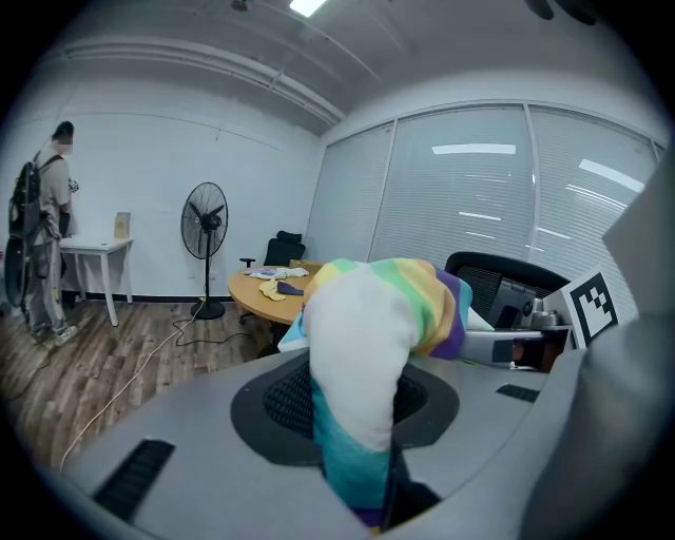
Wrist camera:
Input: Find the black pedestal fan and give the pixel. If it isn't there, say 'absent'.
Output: (205,227)
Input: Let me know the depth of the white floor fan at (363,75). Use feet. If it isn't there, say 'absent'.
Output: absent
